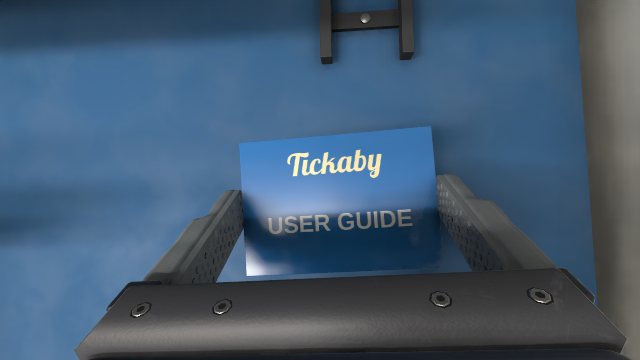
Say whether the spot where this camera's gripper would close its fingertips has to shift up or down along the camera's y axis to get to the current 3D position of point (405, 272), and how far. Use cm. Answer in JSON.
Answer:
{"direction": "down", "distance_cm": 5.3}

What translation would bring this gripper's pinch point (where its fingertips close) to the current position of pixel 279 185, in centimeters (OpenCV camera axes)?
(-3.2, -0.7, -0.1)

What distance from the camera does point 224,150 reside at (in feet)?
0.720

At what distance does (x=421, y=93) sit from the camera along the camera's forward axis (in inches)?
8.22

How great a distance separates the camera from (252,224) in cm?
16.3

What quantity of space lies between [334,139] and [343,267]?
0.069 meters

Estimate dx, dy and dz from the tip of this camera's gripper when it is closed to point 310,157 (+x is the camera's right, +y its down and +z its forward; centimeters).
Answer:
(-1.5, -2.2, -0.2)

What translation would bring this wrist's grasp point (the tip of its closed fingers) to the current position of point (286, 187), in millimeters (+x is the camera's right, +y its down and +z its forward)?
(-28, -6, -1)

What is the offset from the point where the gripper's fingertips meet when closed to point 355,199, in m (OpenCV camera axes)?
(0.009, 0.000, -0.005)

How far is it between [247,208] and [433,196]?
10.0cm

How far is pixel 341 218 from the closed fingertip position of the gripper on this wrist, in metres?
0.012

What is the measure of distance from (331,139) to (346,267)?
0.069 metres

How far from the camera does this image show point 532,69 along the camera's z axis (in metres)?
0.203

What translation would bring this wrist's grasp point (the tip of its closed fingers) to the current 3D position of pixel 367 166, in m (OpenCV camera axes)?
(0.016, -0.017, -0.005)

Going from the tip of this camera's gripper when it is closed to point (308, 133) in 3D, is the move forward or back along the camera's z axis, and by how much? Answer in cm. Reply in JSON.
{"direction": "forward", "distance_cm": 5.1}

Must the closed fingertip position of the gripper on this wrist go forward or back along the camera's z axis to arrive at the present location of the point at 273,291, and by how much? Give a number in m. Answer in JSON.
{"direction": "back", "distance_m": 0.090}

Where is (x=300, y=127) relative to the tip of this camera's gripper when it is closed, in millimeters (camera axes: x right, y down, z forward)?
(-24, -48, 52)

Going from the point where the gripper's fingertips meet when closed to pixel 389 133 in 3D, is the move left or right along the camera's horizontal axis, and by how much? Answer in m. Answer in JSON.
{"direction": "right", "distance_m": 0.028}

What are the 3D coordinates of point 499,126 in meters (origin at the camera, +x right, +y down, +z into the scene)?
(0.123, -0.037, 0.202)

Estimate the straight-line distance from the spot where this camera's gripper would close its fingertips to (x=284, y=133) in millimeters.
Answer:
77
